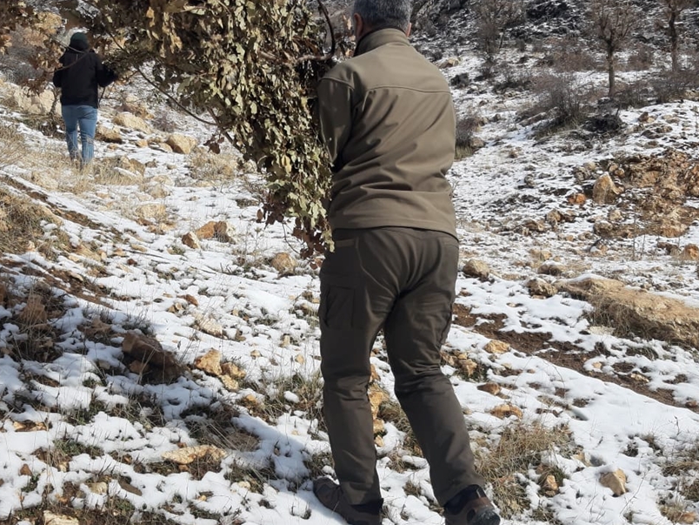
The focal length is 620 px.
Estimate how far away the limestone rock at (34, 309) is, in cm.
337.3
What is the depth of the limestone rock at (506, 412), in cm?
385.0
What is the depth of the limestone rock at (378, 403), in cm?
371.5
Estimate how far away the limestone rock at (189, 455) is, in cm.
287.3
